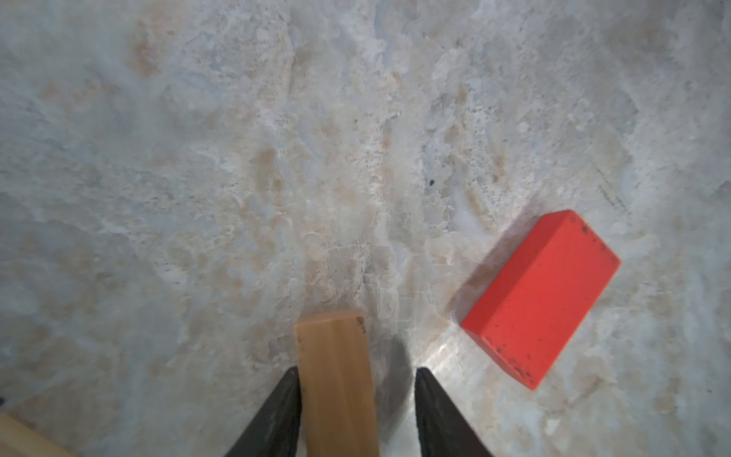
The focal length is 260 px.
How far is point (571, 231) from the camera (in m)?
0.10
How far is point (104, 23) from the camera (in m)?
0.10
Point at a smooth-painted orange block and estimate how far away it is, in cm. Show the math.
Position in the image: (526, 316)
Endpoints: (495, 360), (591, 230)
Apparent size = sqrt((591 - 495)^2 + (360 - 230)^2) = 162 px
Physical size ≈ 6.2 cm
Depth = focal length * physical size / apparent size = 260 * 6.2 / 162 = 10.0 cm
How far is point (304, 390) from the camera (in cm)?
8.6
